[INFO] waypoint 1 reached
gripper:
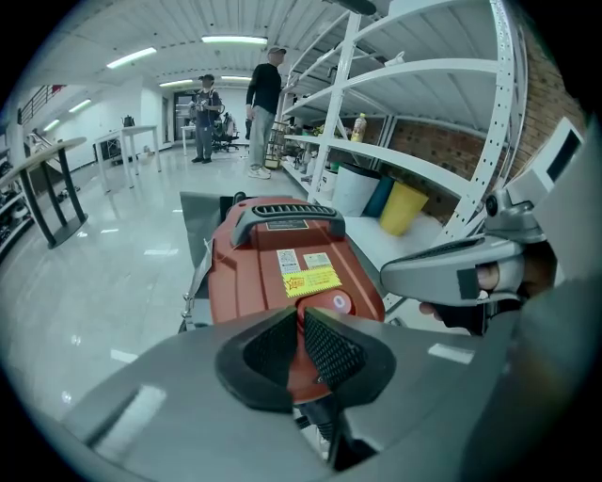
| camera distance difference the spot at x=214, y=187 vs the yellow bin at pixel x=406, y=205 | 72 cm |
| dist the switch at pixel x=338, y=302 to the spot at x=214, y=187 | 166 cm |
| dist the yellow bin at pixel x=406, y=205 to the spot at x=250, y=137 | 183 cm |
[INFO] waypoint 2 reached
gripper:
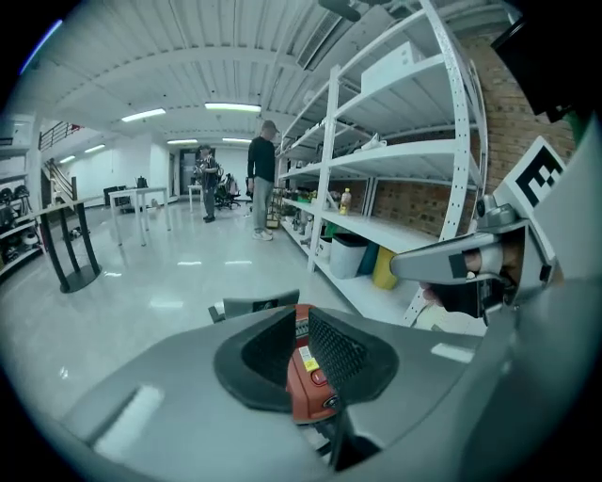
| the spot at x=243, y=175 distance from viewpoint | 589 cm |
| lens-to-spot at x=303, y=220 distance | 233 cm |
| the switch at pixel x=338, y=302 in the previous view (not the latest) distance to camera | 12 cm |
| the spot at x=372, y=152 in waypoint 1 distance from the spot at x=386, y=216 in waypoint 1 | 39 cm |
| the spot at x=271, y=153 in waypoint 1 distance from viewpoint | 265 cm |
